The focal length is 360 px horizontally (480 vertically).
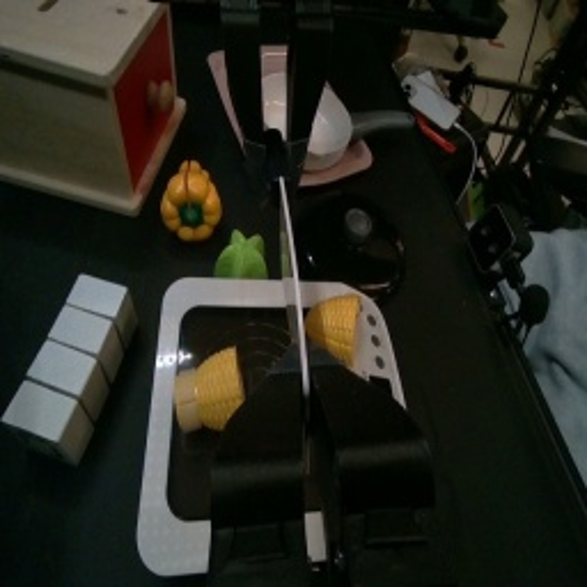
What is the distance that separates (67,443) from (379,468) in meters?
0.195

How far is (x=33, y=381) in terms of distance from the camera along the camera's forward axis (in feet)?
0.663

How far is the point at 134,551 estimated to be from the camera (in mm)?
199

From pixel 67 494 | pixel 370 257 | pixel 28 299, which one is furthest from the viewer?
pixel 370 257

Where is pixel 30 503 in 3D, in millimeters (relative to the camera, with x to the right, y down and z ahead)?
(-150, 88, 202)

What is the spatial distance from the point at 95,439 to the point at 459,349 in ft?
0.894

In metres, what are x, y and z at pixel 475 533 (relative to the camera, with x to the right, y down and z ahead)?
(0.117, 0.115, 0.230)

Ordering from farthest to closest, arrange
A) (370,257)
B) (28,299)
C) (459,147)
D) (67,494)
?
(459,147)
(370,257)
(28,299)
(67,494)

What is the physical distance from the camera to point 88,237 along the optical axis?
0.961ft

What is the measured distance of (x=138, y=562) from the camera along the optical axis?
19.7 centimetres

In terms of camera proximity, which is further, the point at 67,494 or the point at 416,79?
the point at 416,79

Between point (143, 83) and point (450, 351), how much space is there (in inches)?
11.83

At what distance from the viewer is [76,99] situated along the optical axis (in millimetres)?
252

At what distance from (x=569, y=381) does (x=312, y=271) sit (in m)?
0.290

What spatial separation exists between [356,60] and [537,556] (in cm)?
46.2

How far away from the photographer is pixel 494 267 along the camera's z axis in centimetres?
32.8

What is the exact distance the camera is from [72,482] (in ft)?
0.689

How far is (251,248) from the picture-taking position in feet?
0.900

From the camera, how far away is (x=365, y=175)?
1.240 ft

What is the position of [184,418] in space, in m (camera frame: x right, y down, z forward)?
(-0.058, 0.048, 0.190)

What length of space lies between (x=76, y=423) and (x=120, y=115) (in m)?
0.167

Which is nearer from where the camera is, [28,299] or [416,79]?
[28,299]

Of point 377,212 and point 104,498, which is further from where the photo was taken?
point 377,212
